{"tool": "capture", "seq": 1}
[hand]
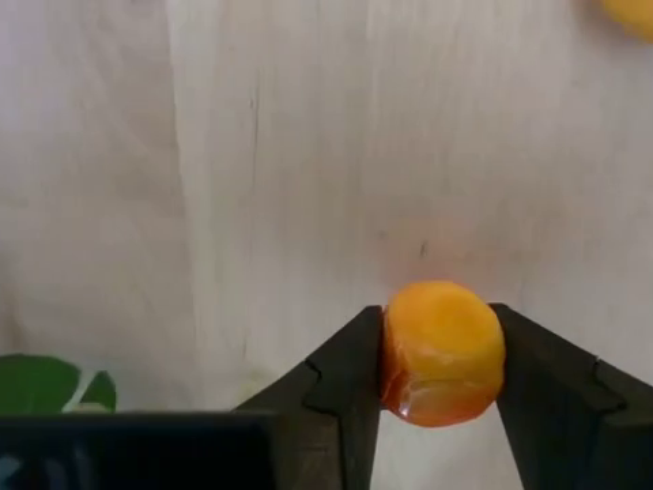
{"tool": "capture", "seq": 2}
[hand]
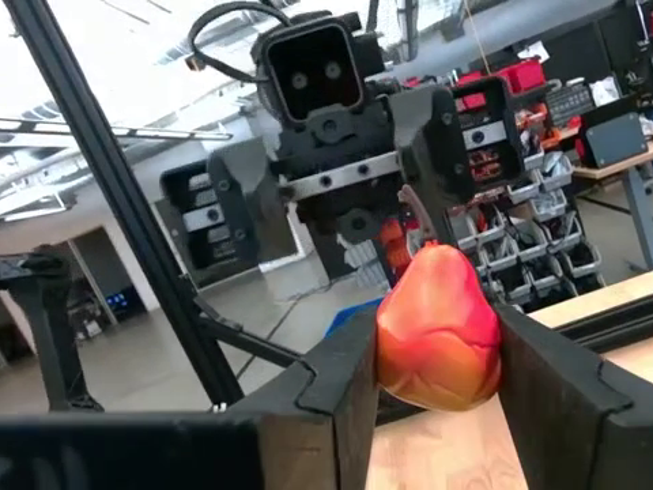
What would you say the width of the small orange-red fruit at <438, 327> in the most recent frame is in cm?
Probably around 2.7 cm.
